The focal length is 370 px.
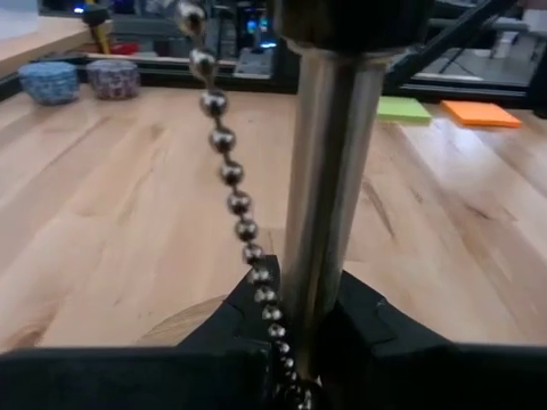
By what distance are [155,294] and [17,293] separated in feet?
0.24

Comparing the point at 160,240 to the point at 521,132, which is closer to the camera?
the point at 160,240

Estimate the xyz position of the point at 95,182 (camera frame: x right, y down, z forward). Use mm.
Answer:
(-140, -17, 285)

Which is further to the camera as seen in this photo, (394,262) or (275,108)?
(275,108)

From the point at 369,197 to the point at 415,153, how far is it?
0.10 metres

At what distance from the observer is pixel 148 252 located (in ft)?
0.75

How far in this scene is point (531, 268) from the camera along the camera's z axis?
0.24 meters

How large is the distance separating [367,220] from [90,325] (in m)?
0.19

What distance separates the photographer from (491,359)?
0.114 feet

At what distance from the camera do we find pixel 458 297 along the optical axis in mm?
218

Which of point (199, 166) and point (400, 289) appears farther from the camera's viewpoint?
point (199, 166)

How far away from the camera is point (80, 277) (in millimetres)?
209

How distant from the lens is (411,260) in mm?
240

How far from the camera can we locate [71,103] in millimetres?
402

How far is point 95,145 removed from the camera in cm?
33.2

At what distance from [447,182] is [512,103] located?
25.5 cm

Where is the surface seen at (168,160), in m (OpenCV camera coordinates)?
(-0.092, -0.039, 0.320)

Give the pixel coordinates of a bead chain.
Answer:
[235, 187]
